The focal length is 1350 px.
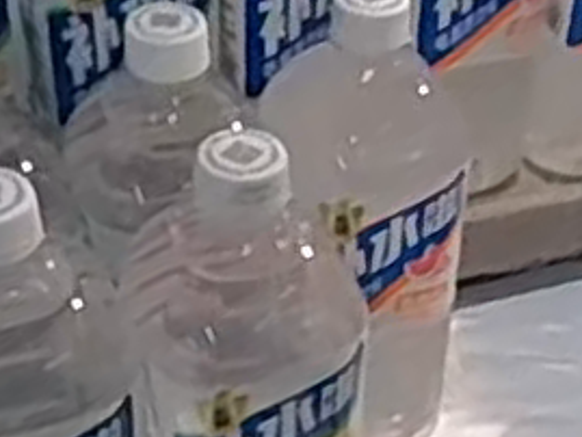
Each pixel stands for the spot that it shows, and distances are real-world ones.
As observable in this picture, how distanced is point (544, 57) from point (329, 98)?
0.15m

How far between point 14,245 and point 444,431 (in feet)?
0.98

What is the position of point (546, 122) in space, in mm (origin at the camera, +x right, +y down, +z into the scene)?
(130, -49, 682)

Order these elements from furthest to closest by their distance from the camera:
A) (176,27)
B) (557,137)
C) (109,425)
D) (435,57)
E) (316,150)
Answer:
1. (557,137)
2. (435,57)
3. (316,150)
4. (176,27)
5. (109,425)

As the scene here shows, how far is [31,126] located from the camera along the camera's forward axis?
1.738ft

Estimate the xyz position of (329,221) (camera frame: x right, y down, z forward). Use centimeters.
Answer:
(1.5, 0.1, 53.2)

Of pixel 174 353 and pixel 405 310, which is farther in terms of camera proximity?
pixel 405 310

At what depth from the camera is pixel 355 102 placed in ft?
1.80

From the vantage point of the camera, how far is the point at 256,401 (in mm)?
456

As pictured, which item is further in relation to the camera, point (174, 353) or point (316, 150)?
point (316, 150)

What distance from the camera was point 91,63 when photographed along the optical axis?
561 mm

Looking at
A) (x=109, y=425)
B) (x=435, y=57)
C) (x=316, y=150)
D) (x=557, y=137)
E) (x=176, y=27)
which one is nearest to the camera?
(x=109, y=425)

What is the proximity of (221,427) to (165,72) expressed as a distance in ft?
0.44

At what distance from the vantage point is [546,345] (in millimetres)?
691

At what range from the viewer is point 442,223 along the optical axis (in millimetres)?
550

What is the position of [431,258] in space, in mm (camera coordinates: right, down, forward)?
(59, 17, 563)

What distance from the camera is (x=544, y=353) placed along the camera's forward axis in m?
0.69

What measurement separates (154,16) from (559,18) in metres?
0.23

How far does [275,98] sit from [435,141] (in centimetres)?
6.8

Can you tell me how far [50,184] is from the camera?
0.51m

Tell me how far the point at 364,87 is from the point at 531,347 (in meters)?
0.21

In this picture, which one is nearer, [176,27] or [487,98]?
[176,27]

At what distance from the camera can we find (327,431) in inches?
18.85
